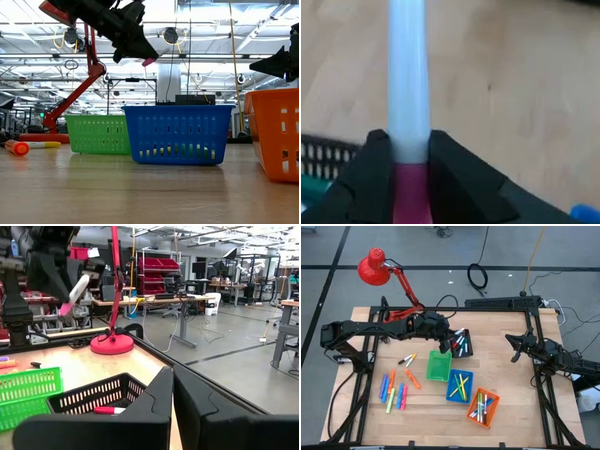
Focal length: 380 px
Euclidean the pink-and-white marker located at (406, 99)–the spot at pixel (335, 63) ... 31 centimetres.
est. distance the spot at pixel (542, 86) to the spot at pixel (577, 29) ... 12 centimetres.
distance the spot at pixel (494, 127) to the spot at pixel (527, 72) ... 9 centimetres.
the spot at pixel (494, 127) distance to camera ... 39 centimetres.
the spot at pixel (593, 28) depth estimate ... 53 centimetres.
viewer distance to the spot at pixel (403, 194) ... 10 centimetres.
